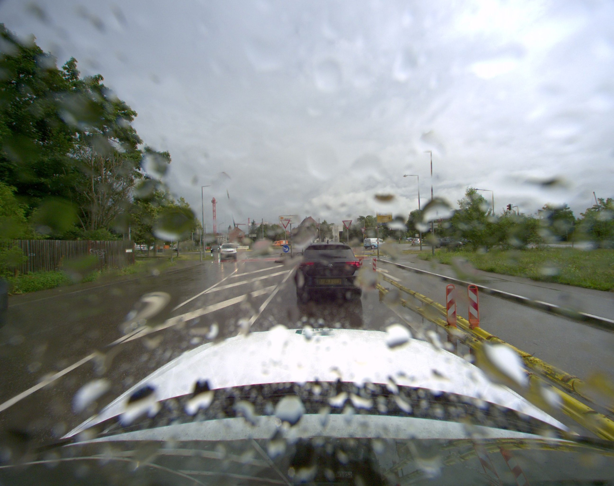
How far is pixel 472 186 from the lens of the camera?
70.5ft

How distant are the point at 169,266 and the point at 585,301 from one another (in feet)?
71.9

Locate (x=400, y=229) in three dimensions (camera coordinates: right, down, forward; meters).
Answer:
(8.57, -1.14, 21.96)

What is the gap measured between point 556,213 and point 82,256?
335ft

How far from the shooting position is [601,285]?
6.02 m

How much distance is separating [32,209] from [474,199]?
31.5 metres

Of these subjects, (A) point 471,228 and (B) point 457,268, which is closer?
(B) point 457,268

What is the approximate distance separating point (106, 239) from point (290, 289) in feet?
46.2

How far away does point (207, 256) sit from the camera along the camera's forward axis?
107ft

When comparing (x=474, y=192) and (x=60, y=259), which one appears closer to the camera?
(x=60, y=259)

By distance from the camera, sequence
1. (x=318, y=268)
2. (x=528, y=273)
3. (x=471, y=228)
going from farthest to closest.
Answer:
1. (x=471, y=228)
2. (x=528, y=273)
3. (x=318, y=268)

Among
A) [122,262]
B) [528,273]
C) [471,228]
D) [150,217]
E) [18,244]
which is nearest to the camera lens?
[528,273]

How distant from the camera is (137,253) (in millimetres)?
15673

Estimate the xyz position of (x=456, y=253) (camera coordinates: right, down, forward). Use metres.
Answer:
(11.15, 0.86, 17.70)

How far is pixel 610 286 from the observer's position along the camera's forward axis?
585 centimetres

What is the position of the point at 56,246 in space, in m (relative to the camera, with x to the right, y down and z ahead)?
(-11.60, 0.20, 10.47)

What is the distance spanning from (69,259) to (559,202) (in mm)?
103304

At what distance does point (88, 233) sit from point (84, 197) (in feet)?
17.6

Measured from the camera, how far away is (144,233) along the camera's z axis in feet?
118

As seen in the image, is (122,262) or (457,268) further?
(122,262)

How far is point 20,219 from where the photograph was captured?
9597 mm

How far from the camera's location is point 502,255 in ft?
47.6

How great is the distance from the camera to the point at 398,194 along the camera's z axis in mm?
21682
